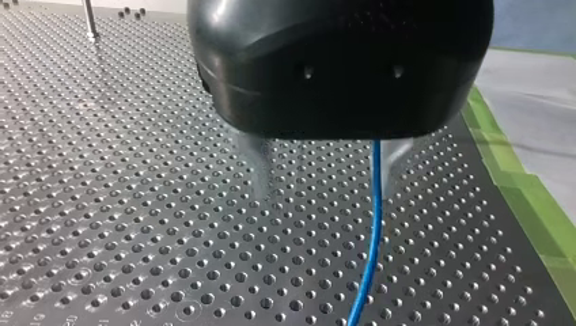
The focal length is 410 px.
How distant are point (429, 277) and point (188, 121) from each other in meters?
0.304

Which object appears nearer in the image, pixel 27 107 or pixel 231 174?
pixel 231 174

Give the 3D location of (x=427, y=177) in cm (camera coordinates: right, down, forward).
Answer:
(13.4, 0.1, 41.1)

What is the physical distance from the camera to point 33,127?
0.432 metres

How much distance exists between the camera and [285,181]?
38.8 centimetres

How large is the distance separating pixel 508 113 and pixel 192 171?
420mm

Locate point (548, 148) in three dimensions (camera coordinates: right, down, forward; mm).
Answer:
(297, -32, 482)

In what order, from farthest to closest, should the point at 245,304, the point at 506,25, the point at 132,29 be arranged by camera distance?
the point at 506,25 → the point at 132,29 → the point at 245,304

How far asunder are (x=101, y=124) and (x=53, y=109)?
67 millimetres

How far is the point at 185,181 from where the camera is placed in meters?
0.377

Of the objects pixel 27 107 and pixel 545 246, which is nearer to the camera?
pixel 545 246

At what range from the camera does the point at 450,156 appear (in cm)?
44.6

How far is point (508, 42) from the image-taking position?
2.805ft

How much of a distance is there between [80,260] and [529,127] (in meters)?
0.518

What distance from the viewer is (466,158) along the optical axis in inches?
17.52

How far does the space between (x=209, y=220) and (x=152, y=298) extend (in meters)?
0.081

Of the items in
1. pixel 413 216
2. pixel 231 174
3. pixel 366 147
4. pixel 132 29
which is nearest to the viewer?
pixel 413 216

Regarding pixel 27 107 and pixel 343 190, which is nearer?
pixel 343 190

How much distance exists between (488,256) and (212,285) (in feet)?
0.708

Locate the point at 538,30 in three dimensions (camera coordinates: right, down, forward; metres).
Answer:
(0.519, -0.307, 0.873)

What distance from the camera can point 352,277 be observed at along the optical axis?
0.301 m

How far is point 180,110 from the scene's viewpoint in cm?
48.4

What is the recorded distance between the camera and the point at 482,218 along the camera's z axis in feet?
1.204
